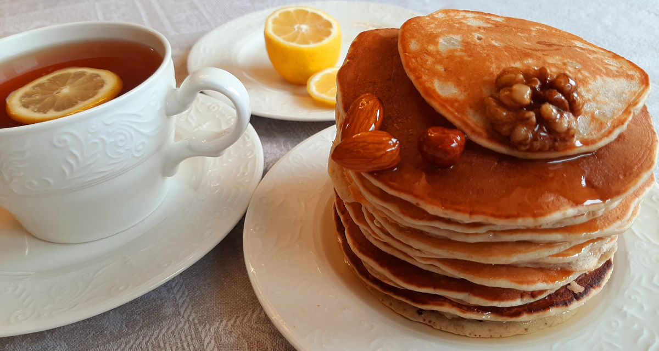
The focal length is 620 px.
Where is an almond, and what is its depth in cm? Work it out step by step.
Pixel: (368, 152)
Edges: (331, 155), (400, 148)
Span in the image = √((400 - 331)² + (155 - 148)²) = 69 px
Physical span ≈ 2.3 cm
Depth = focal length · physical span / span in the image = 620 · 2.3 / 69 = 20.7 cm
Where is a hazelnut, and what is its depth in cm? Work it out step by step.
Pixel: (441, 146)
Edges: (418, 146), (464, 145)
Span in the image = √((464 - 418)² + (146 - 145)²) = 46 px
Physical span ≈ 1.5 cm
Depth = focal length · physical span / span in the image = 620 · 1.5 / 46 = 20.2 cm
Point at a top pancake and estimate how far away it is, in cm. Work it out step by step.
Pixel: (504, 43)
Edges: (398, 47), (643, 102)
Span in the image = √((643 - 398)² + (102 - 47)²) = 251 px
Physical span ≈ 9.3 cm
Depth = focal length · physical span / span in the image = 620 · 9.3 / 251 = 23.0 cm
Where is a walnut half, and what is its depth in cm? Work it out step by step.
Pixel: (535, 109)
Edges: (485, 98), (576, 122)
Span in the image = √((576 - 485)² + (122 - 98)²) = 94 px
Physical span ≈ 3.1 cm
Depth = focal length · physical span / span in the image = 620 · 3.1 / 94 = 20.4 cm
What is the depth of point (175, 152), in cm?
28.7
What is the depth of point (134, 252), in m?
0.264
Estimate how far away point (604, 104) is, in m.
0.219
